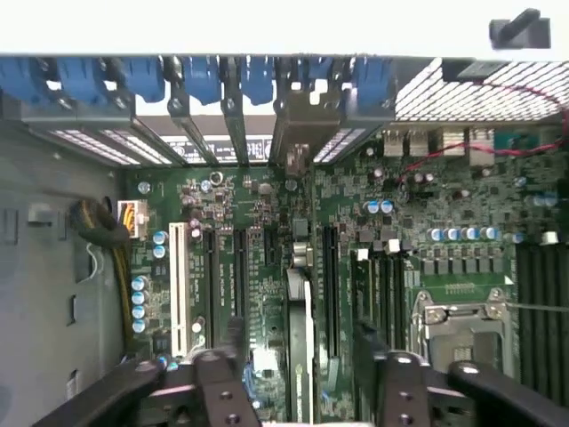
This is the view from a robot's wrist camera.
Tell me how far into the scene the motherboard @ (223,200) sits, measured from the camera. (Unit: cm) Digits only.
24.4
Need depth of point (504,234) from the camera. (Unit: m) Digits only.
0.258
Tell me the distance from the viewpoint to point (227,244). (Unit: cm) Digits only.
24.3
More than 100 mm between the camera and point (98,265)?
yes
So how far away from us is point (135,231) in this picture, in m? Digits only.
0.216
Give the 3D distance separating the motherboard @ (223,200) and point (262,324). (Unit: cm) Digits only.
9.0
